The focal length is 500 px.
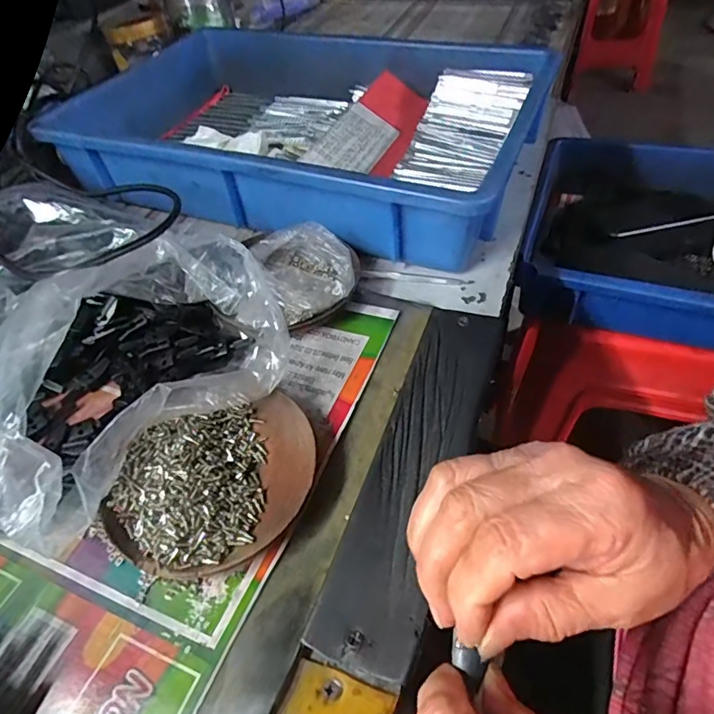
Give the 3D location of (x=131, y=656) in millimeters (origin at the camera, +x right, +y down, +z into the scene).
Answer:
(-104, 138, 231)

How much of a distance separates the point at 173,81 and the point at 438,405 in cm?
56.2

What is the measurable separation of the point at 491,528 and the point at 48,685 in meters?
0.213

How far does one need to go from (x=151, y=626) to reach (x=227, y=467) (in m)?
0.082

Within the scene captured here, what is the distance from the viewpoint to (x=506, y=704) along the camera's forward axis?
0.566 ft

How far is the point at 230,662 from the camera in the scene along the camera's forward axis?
22.4 cm

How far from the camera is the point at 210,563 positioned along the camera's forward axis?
0.242 m

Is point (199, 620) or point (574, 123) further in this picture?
point (574, 123)

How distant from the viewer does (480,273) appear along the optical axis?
39.7 cm

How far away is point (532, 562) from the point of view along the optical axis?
16.6cm

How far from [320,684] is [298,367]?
18.5 centimetres

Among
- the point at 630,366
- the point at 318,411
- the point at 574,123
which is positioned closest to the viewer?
the point at 318,411

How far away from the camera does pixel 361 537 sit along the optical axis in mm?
251

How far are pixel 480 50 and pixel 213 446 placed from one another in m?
0.478

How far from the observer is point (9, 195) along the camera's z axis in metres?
0.403

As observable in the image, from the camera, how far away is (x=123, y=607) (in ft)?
0.808

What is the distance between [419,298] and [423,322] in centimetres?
3.0

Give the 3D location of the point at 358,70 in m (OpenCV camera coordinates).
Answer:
(0.002, -0.328, 0.575)

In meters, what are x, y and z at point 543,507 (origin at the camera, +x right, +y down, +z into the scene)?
(0.064, 0.052, 0.174)

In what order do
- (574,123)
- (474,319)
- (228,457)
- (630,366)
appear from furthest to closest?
(574,123)
(630,366)
(474,319)
(228,457)

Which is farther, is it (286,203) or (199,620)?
(286,203)

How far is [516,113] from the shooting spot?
0.487 metres

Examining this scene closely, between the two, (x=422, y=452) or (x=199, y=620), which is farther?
(x=422, y=452)
